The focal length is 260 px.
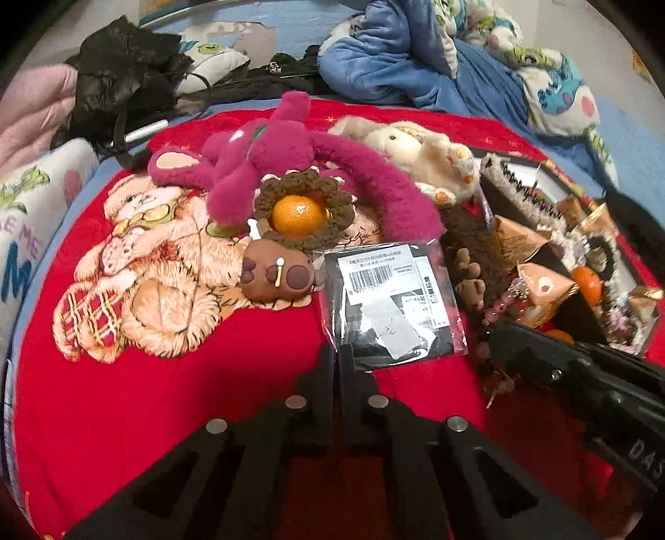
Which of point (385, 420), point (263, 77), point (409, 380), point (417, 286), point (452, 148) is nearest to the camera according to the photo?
point (385, 420)

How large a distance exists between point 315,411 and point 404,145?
20.3 cm

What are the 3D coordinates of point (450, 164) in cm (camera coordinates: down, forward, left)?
(-9.5, 17.0, -9.3)

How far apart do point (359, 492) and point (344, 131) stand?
0.961 ft

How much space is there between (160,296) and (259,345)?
0.253ft

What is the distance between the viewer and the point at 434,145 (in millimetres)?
173

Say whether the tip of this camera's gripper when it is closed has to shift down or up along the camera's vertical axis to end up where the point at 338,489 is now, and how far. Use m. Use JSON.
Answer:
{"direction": "down", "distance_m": 0.053}

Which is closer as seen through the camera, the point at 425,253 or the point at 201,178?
the point at 425,253

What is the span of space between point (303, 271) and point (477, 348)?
0.356 ft

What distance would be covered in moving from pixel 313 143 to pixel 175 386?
19.9 centimetres

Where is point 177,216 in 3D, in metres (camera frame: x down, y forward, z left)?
(-0.062, 0.193, 0.141)

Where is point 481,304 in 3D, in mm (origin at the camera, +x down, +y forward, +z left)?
(11, 132, -87)

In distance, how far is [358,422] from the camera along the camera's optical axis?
0.236 feet

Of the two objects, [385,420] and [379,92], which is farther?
[379,92]

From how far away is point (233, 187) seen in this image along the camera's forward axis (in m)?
0.16

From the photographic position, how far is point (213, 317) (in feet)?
0.43

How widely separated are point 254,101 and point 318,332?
2.439 feet

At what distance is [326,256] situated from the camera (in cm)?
15.1

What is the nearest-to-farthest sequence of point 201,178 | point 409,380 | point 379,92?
1. point 409,380
2. point 201,178
3. point 379,92

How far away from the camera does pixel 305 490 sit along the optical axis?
8.2 cm

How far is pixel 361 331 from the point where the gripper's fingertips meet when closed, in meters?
0.02

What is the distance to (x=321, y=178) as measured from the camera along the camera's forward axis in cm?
16.2

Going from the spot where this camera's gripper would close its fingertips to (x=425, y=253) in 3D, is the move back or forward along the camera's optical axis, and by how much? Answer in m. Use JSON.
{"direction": "forward", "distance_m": 0.022}

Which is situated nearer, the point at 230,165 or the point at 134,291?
the point at 134,291

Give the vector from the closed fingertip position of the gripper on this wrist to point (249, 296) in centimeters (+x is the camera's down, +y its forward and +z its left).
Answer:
(-2.8, 0.6, 4.6)

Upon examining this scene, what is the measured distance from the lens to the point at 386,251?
15.1 centimetres

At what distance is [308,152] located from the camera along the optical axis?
0.18 metres
